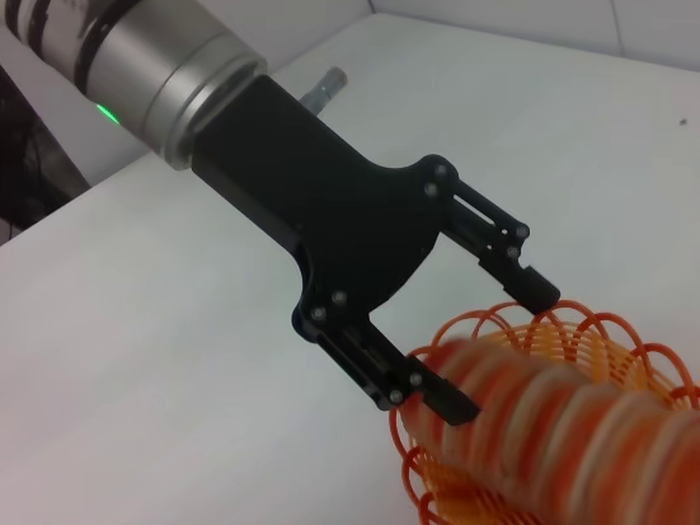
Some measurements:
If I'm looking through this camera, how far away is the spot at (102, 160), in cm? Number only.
88.7

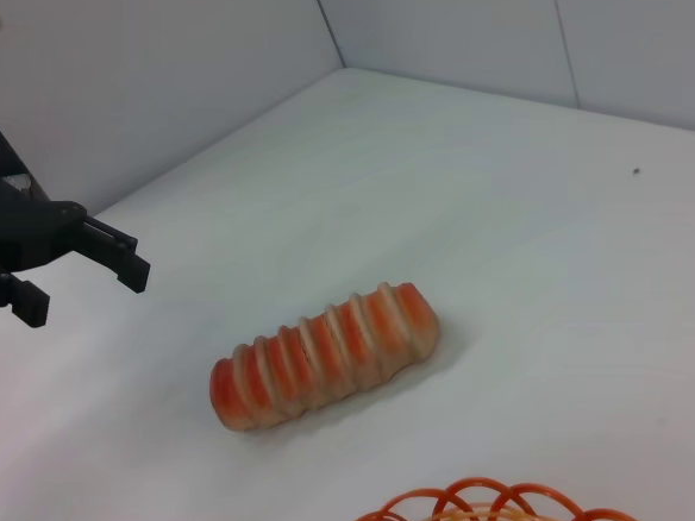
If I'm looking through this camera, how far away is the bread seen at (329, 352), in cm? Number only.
42.1

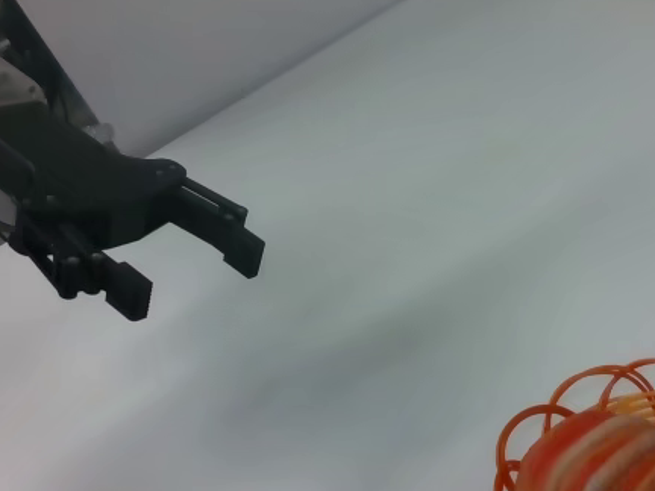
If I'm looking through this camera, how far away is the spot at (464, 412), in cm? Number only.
44.1

